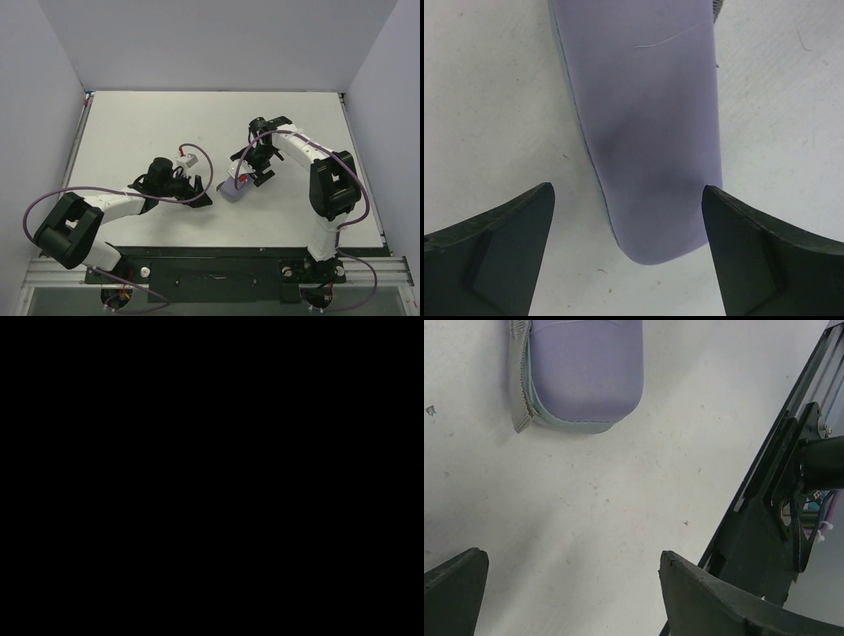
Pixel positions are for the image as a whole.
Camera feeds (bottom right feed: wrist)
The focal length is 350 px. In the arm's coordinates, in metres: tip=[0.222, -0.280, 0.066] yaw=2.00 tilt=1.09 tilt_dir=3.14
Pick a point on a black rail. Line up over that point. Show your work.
Black rail: at (759, 530)
Where the gripper would land: (510, 551)
Offset right in the image ≈ 0.287 m
Offset up in the image ≈ 0.015 m
Image right, in the arm's axes = (cos(yaw), sin(yaw)) = (cos(2.00), sin(2.00)) = (-0.416, 0.909)
Image up, in the arm's axes = (-sin(yaw), cos(yaw)) = (-0.909, -0.416)
Move = offset right × image right + offset up × image up = 0.287 × (-0.416, 0.909) + 0.015 × (-0.909, -0.416) = (-0.133, 0.255) m
Goal = tip + move = (0.222, -0.280) + (-0.133, 0.255) = (0.089, -0.025) m
Length of the move = √((-0.133)² + 0.255²) = 0.288 m
Lined up before moving (within 0.02 m)? 0.288 ≥ 0.02, so no
